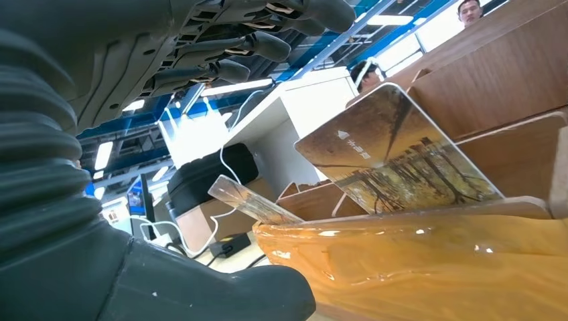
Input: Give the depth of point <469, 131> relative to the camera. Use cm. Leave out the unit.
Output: 18.7
